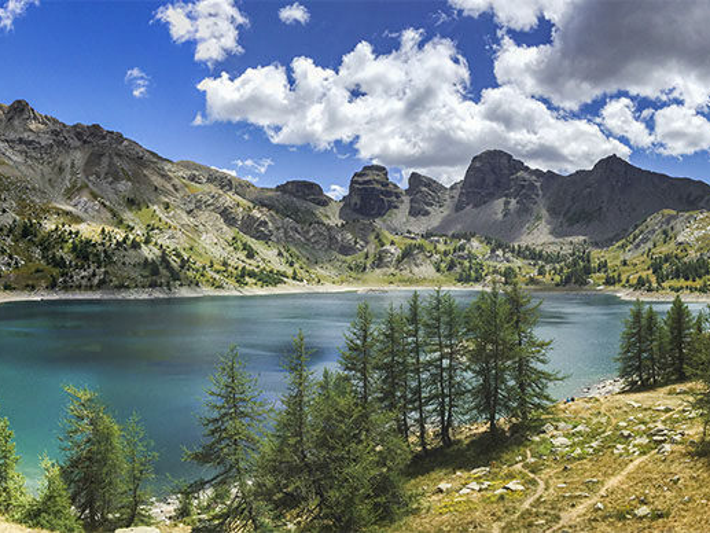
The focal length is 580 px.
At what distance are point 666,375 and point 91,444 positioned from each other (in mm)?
47893

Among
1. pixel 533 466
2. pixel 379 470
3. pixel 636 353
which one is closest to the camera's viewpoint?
pixel 379 470

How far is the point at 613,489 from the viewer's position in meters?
23.5

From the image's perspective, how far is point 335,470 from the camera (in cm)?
2350

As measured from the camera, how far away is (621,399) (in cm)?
4444

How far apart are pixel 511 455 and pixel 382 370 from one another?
29.2ft

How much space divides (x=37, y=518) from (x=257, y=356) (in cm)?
5408

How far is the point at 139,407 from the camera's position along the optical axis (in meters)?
47.9

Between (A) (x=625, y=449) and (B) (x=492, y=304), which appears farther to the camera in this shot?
(B) (x=492, y=304)

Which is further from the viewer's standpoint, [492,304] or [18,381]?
[18,381]

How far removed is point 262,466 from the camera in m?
24.6

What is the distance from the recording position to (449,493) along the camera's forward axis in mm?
27081

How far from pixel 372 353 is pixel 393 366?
1.58m

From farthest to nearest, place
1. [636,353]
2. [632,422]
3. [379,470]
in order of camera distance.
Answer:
[636,353], [632,422], [379,470]

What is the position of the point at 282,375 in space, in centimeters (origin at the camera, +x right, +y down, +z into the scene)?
(-808, 1171, 6190)

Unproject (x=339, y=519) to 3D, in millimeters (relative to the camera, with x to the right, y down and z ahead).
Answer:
(-707, 10119, 23148)

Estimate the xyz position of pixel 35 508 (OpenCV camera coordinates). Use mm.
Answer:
(-13240, 9955, 23273)

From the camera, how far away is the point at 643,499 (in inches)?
833

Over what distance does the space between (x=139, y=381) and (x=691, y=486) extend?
167 feet

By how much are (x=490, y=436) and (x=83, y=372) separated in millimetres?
46517

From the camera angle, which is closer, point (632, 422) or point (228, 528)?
point (228, 528)

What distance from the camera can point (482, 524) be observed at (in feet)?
71.8

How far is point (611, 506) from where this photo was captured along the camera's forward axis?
69.7 ft
